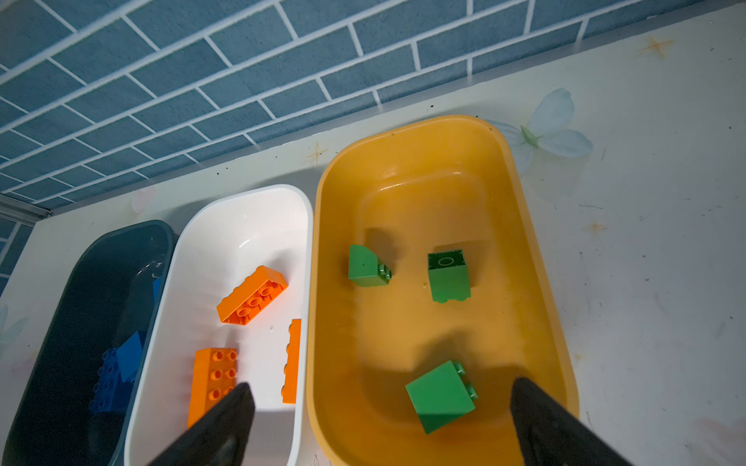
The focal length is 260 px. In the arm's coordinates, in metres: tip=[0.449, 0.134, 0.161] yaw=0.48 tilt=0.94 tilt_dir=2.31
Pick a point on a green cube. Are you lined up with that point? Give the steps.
Green cube: at (441, 397)
Going straight down, the gripper lands at: (426, 380)
Gap right in the image ≈ 0.009 m
Gap up in the image ≈ -0.010 m
Image right, in the arm's axes = (cos(yaw), sin(yaw)) = (cos(0.48), sin(0.48)) = (0.887, 0.462)
Image up, in the arm's axes = (-sin(yaw), cos(yaw)) = (-0.462, 0.887)
Move = gap right · image right + gap up · image up = 0.009 · (0.887, 0.462) + (-0.010) · (-0.462, 0.887) = (0.013, -0.005) m
Target = tip + move = (0.449, 0.134) + (0.013, -0.005) = (0.462, 0.129) m
Distance to move = √(0.013² + (-0.005)²) = 0.014 m
Lined up (within 0.02 m)? 0.014 < 0.02, so yes
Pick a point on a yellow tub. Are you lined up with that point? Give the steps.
Yellow tub: at (420, 191)
Going straight down, the gripper lands at: (426, 380)
Gap right in the image ≈ 0.004 m
Gap up in the image ≈ 0.167 m
Image right, in the arm's axes = (cos(yaw), sin(yaw)) = (cos(0.48), sin(0.48)) = (0.887, 0.462)
Image up, in the arm's axes = (-sin(yaw), cos(yaw)) = (-0.462, 0.887)
Move = gap right · image right + gap up · image up = 0.004 · (0.887, 0.462) + 0.167 · (-0.462, 0.887) = (-0.074, 0.150) m
Target = tip + move = (0.449, 0.134) + (-0.074, 0.150) = (0.375, 0.284) m
Distance to move = √((-0.074)² + 0.150²) = 0.167 m
Lined up (within 0.02 m)? 0.167 ≥ 0.02, so no
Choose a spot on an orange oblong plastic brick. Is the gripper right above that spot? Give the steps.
Orange oblong plastic brick: at (265, 284)
Going straight down, the gripper lands at: (426, 380)
Gap right in the image ≈ -0.160 m
Gap up in the image ≈ 0.082 m
Image right, in the arm's axes = (cos(yaw), sin(yaw)) = (cos(0.48), sin(0.48)) = (0.887, 0.462)
Image up, in the arm's axes = (-sin(yaw), cos(yaw)) = (-0.462, 0.887)
Move = gap right · image right + gap up · image up = -0.160 · (0.887, 0.462) + 0.082 · (-0.462, 0.887) = (-0.180, -0.001) m
Target = tip + move = (0.449, 0.134) + (-0.180, -0.001) = (0.269, 0.133) m
Distance to move = √((-0.180)² + (-0.001)²) = 0.180 m
Lined up (within 0.02 m)? 0.180 ≥ 0.02, so no
